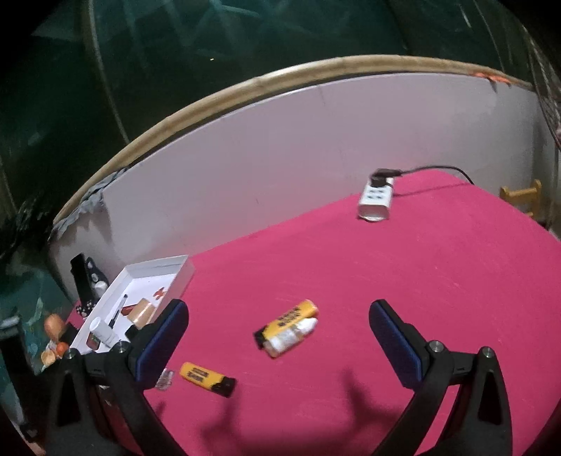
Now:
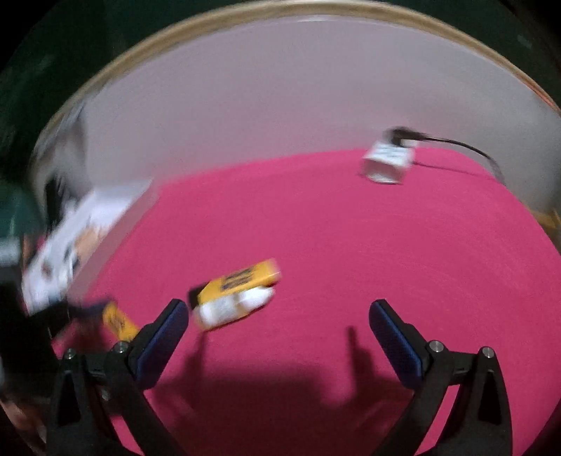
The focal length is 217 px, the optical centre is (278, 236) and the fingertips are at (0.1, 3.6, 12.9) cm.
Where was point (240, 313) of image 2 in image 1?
[299, 338]
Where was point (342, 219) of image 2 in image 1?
[352, 257]
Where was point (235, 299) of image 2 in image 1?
[293, 330]
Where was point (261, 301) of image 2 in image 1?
[311, 327]
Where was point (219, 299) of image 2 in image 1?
[281, 332]
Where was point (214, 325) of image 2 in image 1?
[283, 351]
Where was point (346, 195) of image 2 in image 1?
[352, 238]
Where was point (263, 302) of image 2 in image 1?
[312, 328]
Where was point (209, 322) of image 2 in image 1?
[279, 349]
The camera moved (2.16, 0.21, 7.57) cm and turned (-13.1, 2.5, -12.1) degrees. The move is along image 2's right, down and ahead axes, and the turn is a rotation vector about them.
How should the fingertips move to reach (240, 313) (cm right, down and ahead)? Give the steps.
In image 1: (299, 338)
Lens distortion: small
With the camera's turn undone = (299, 338) rotated by (13.1, -2.5, 12.1) degrees = (273, 284)
Disparity in x = 273 - 240 = 33 px
Pixels from centre = 273 - 278 = -5 px
Depth = (focal length * move right - pixels from centre * move ahead) / disparity = (217 * 2.16 - (-5) * 7.57) / 33 = (468.72 - (-37.85)) / 33 = 506.57 / 33 = 15.4 cm
Right of the camera ≈ -2.8 cm
Down from the camera ≈ 5.8 cm
From the fingertips = (right, down, depth) - fingertips = (-2.8, 5.8, 15.4) - (0.1, 3.6, 12.9) = (-2.9, 2.2, 2.5) cm
Between the fingers? no
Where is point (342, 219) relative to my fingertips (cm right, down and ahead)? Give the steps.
In image 1: (352, 257)
Lens distortion: small
With the camera's turn undone = (352, 257) rotated by (13.1, -2.5, 12.1) degrees = (341, 221)
Disparity in y = 221 - 219 = 2 px, too small to triangulate
Estimated depth ≈ 21.6 cm
Right of the camera ≈ 6.6 cm
Down from the camera ≈ -1.8 cm
From the fingertips = (right, down, depth) - fingertips = (6.6, -1.8, 21.6) - (0.1, 3.6, 12.9) = (6.5, -5.4, 8.7) cm
Between the fingers? no
